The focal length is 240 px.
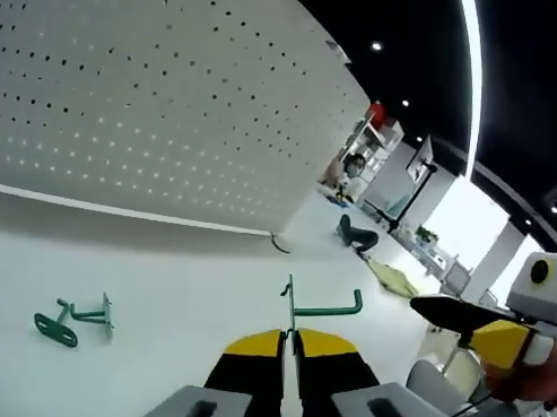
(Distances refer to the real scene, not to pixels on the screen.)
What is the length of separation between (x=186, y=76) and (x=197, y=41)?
0.153 ft

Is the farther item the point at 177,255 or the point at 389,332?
the point at 389,332

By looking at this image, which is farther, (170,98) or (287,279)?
(287,279)

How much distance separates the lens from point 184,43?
216 mm

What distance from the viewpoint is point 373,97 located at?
4.334 metres

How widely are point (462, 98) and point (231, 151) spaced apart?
12.835 ft

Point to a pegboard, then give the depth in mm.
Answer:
[145, 88], 226 mm

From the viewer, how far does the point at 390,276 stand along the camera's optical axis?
30.48 inches

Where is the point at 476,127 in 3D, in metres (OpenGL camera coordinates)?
(2.704, 1.164, -2.312)

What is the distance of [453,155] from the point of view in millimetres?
4425

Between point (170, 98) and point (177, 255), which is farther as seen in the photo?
point (177, 255)

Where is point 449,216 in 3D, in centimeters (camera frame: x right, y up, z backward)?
(390.9, -14.3, -448.1)

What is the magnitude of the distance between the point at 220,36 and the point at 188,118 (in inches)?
4.53

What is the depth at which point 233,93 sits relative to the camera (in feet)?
0.967

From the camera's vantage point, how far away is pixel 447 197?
4.591 metres

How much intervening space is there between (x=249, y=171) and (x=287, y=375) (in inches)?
12.30

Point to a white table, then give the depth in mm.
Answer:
(179,281), 271 mm

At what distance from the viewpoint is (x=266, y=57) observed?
28.2 centimetres

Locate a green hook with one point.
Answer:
(325, 311)

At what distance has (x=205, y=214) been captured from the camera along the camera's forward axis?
400 millimetres
